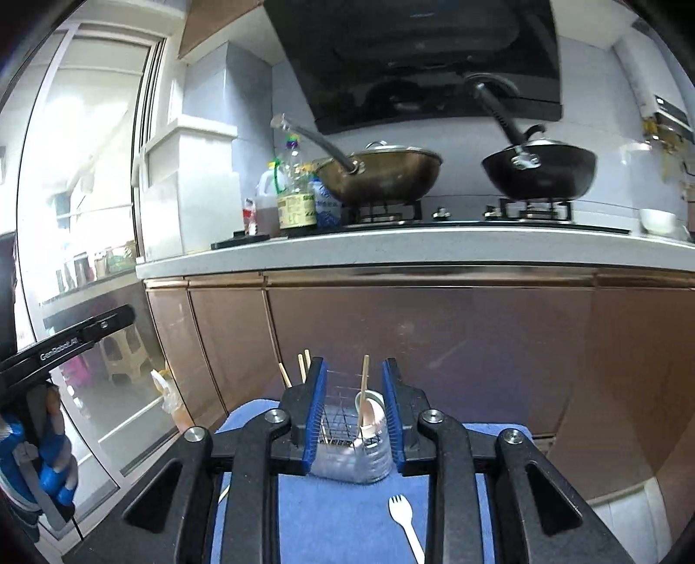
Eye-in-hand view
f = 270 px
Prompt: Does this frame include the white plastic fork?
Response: Yes

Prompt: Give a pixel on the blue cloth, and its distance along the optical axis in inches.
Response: (339, 516), 11 inches

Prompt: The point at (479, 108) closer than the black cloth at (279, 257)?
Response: No black cloth in this image

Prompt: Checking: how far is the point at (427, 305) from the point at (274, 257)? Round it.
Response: 10 inches

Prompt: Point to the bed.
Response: Not in the image

